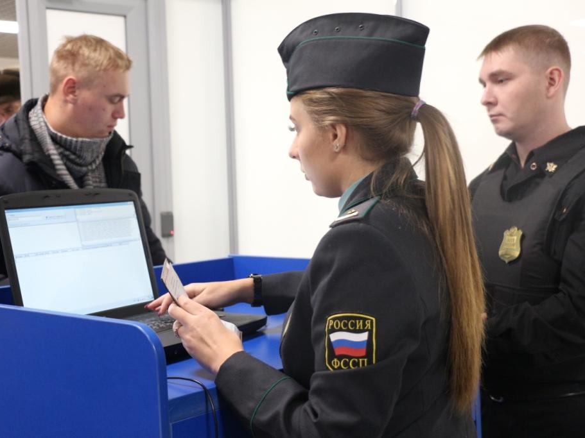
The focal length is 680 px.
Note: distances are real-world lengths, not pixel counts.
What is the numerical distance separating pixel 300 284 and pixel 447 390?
0.27 metres

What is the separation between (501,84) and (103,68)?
1.12 m

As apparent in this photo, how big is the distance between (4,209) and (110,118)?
32.3 inches

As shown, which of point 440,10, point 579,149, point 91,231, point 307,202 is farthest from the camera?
point 307,202

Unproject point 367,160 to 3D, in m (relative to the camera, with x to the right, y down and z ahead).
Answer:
(0.11, -0.09, 1.00)

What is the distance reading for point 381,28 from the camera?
1.01 metres

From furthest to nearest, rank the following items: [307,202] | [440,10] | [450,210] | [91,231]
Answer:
[307,202] → [440,10] → [91,231] → [450,210]

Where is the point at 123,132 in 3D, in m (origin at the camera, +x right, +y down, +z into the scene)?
(-0.87, -0.44, 3.46)

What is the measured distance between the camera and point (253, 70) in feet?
12.0

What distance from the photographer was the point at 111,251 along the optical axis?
1.41 metres

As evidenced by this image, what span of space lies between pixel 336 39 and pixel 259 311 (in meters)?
0.72

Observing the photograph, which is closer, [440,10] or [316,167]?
[316,167]

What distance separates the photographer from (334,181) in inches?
39.8

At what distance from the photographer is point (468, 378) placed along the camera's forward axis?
974 millimetres

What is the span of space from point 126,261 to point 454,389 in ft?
2.47

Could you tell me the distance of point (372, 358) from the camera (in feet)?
2.78

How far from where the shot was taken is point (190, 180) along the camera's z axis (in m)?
3.74

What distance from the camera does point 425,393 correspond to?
3.07 ft

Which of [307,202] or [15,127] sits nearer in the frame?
[15,127]

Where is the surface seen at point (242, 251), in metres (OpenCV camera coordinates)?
(-0.29, 0.18, 3.86)

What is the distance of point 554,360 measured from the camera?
5.00 feet

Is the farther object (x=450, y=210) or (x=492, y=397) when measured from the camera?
(x=492, y=397)

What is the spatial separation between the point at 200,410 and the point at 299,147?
408 mm
